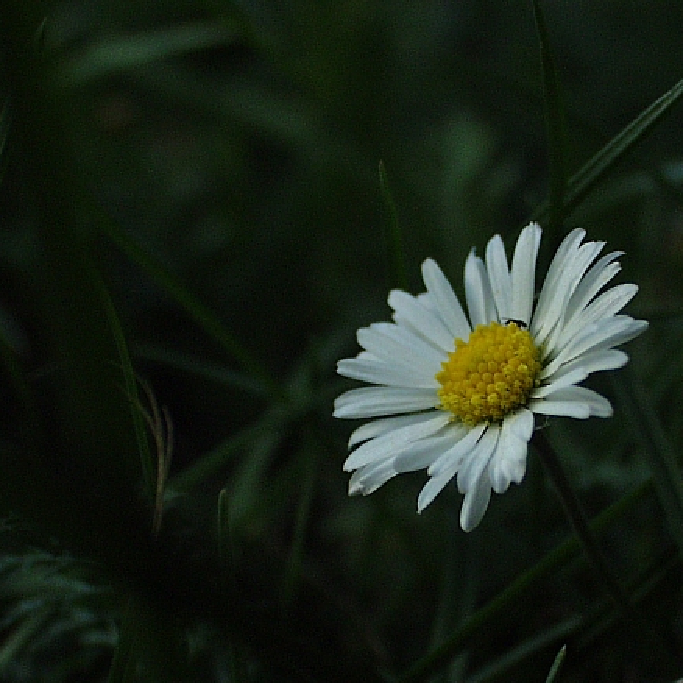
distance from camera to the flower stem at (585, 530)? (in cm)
9.3
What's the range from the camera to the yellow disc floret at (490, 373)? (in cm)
9.5
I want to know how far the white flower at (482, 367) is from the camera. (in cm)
9.5
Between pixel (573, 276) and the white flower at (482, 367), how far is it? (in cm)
0.9
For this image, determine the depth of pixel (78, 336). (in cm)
6.1
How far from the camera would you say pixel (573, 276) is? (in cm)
9.3
